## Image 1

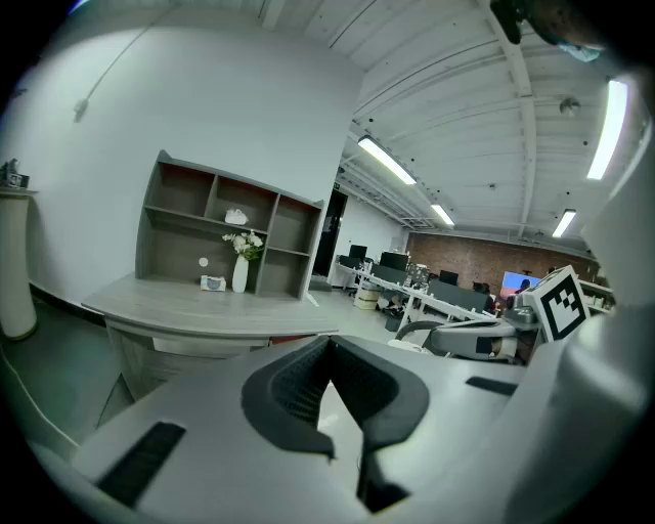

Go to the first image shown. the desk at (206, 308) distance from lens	1.6 feet.
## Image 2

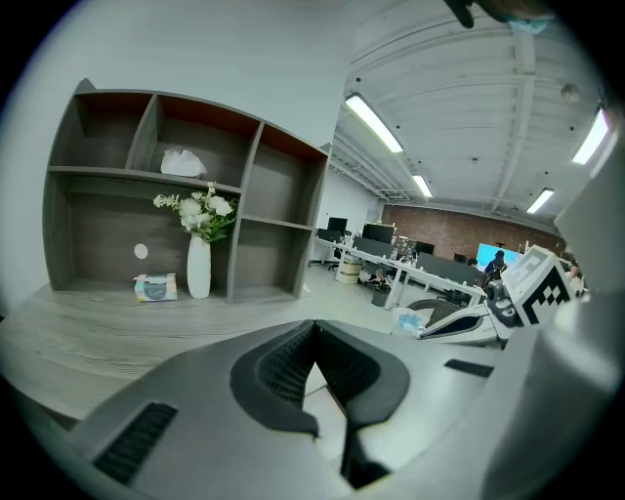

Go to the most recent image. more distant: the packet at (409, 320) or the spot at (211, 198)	The spot at (211, 198).
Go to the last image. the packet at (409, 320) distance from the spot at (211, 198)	1.5 feet.
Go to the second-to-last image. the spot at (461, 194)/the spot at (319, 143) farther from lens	The spot at (461, 194).
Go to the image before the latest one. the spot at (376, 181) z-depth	10.0 feet.
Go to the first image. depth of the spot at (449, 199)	9.4 feet.
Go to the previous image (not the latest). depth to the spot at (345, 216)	13.5 feet.
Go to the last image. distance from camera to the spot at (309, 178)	1.8 feet.
